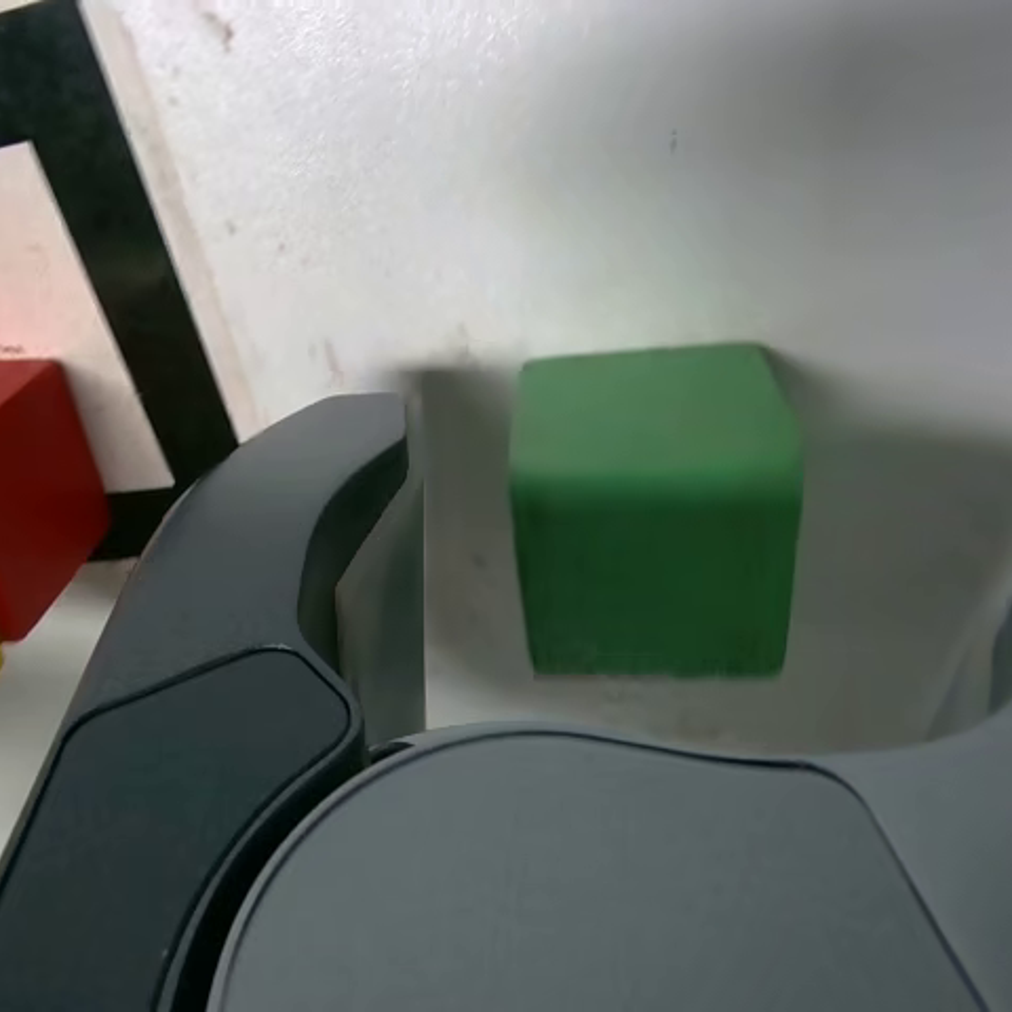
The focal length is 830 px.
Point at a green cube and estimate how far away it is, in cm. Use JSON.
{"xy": [654, 458], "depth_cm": 11.3}
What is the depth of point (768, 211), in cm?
12.4
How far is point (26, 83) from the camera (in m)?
0.132
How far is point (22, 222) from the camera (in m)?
0.147
